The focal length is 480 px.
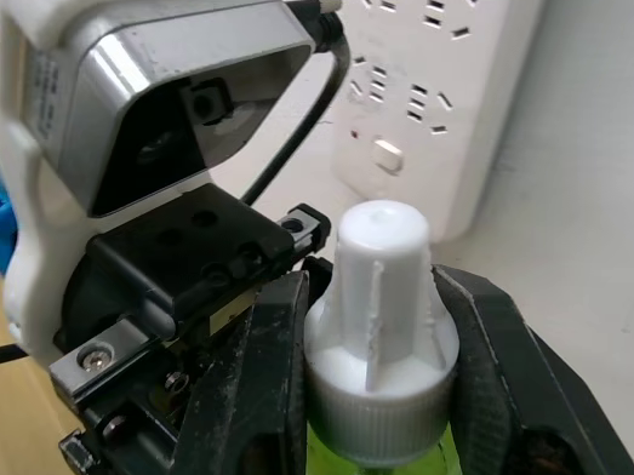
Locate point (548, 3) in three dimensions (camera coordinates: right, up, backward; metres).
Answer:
(0.092, 0.094, -0.182)

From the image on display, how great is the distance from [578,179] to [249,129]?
0.523 ft

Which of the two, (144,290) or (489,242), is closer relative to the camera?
(144,290)

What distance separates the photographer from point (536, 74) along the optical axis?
19.8cm

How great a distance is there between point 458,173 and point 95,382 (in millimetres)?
178

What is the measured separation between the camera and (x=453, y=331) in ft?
0.249

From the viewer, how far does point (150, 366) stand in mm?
104

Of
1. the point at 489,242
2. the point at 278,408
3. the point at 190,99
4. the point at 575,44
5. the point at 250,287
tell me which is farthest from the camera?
the point at 489,242

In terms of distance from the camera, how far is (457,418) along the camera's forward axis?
0.076m

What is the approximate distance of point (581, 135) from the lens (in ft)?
0.643

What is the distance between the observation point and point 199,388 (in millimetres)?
66

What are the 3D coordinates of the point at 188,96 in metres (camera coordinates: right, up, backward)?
(-0.023, 0.025, -0.083)

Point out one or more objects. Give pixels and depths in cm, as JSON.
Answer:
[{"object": "liquid bottle", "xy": [371, 309], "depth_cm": 6.9}]

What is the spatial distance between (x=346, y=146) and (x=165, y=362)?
0.570 feet

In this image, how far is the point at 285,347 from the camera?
2.76 inches

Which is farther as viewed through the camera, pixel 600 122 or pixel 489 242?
pixel 489 242

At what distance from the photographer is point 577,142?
0.651ft

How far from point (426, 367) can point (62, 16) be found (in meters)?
0.076
